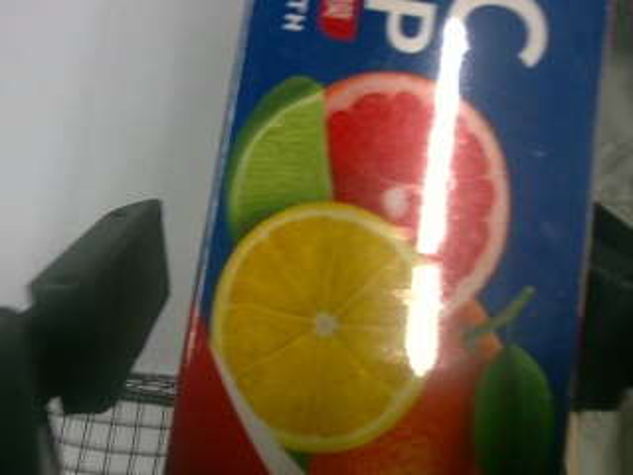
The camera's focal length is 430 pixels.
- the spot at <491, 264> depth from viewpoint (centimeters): 7
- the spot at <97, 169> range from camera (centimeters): 25
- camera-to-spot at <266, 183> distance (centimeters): 7
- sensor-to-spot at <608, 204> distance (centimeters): 29
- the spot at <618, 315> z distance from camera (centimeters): 7
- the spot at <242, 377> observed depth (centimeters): 7
